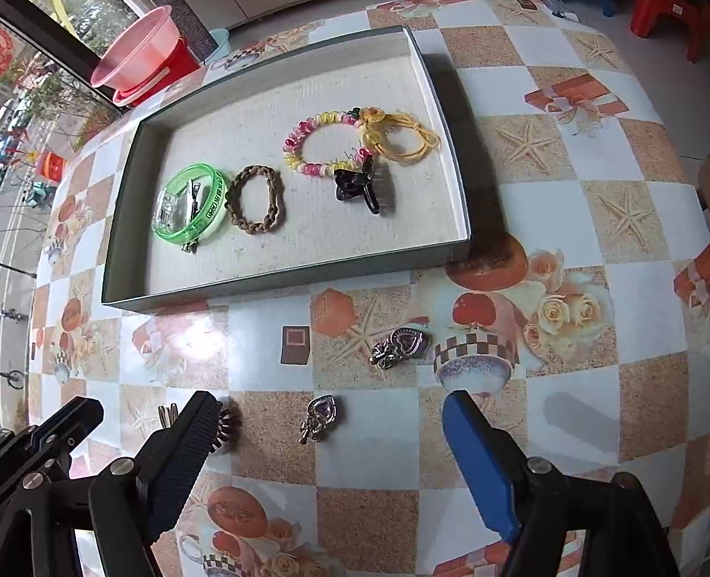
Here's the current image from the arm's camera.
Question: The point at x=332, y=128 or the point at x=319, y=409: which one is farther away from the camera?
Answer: the point at x=332, y=128

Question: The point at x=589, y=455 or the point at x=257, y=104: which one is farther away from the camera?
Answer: the point at x=257, y=104

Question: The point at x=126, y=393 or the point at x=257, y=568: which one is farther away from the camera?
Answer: the point at x=126, y=393

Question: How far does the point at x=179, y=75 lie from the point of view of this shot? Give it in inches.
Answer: 36.4 inches

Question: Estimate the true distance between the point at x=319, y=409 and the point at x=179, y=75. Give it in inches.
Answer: 49.0 inches

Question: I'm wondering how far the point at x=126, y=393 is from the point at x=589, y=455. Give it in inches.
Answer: 14.4 inches

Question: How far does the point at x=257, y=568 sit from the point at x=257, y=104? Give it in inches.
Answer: 15.7 inches

